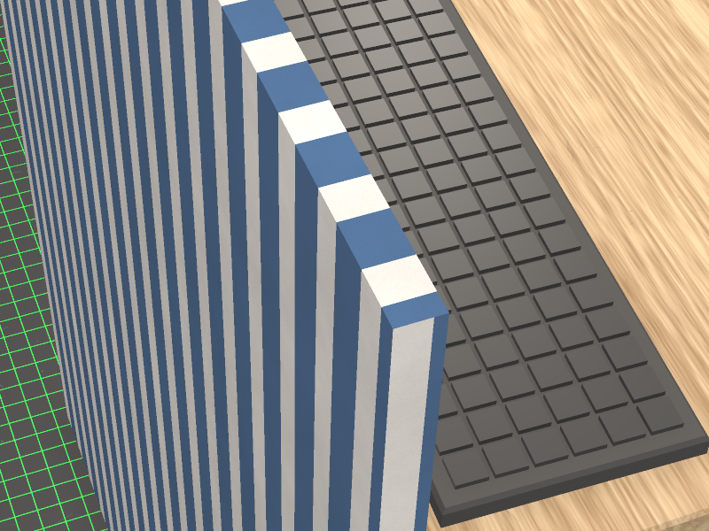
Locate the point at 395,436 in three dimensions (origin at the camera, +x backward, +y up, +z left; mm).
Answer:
(-607, -60, -15)

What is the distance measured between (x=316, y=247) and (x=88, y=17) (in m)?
0.401

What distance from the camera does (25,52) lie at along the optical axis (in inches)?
51.20

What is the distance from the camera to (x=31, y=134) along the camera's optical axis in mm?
1406

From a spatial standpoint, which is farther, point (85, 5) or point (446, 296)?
point (85, 5)

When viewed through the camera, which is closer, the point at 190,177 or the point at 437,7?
the point at 190,177

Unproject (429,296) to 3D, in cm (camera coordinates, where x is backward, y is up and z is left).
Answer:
(-57.0, -1.0, -2.5)

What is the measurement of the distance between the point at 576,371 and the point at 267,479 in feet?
0.524

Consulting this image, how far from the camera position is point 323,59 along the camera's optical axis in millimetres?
938

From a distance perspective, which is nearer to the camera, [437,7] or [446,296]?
[446,296]

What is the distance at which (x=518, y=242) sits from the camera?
0.848 metres

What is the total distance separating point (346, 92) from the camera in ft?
3.025

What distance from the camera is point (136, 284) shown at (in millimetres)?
1071

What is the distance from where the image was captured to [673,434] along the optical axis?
0.776 meters

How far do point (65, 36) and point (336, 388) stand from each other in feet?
1.643

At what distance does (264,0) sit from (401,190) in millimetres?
219

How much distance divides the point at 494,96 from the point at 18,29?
51.3 cm

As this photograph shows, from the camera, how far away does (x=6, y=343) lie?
1836mm

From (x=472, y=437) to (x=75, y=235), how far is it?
1.975ft

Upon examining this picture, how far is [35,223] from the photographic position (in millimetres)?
1954

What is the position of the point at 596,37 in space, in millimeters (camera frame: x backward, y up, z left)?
(-979, 130, -138)
